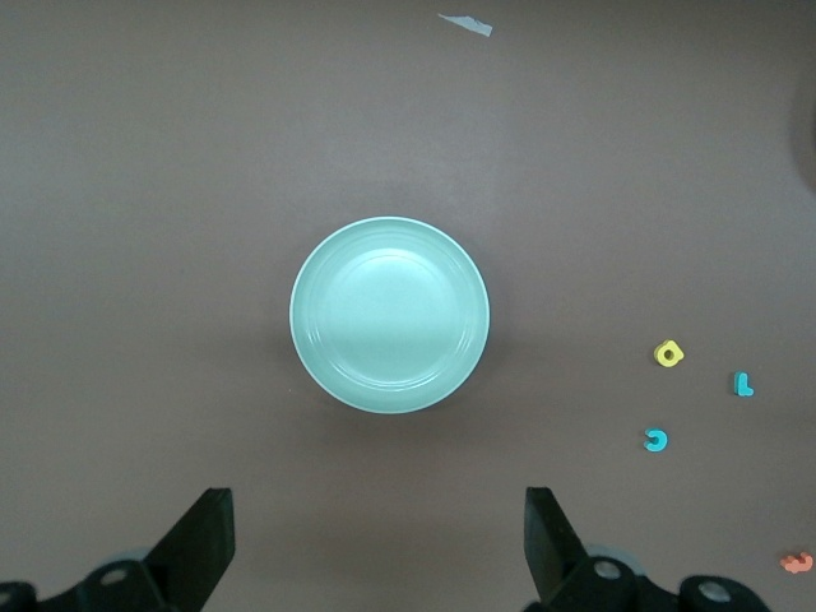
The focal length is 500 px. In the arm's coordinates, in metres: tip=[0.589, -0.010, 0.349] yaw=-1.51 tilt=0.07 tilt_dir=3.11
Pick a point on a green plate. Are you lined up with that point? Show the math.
Green plate: at (389, 309)
Where the gripper would land: (404, 319)
Gap right in the image ≈ -0.014 m
Gap up in the image ≈ 0.011 m
Image right, in the arm's axes = (cos(yaw), sin(yaw)) = (cos(-1.51), sin(-1.51)) = (0.061, -0.998)
Image up, in the arm's axes = (-sin(yaw), cos(yaw)) = (0.998, 0.061)
Move = gap right × image right + gap up × image up = -0.014 × (0.061, -0.998) + 0.011 × (0.998, 0.061) = (0.010, 0.015) m
Target = tip + move = (0.589, -0.010) + (0.010, 0.015) = (0.599, 0.005) m
Distance to move = √(0.010² + 0.015²) = 0.018 m
Lined up (within 0.02 m)? 0.018 < 0.02, so yes
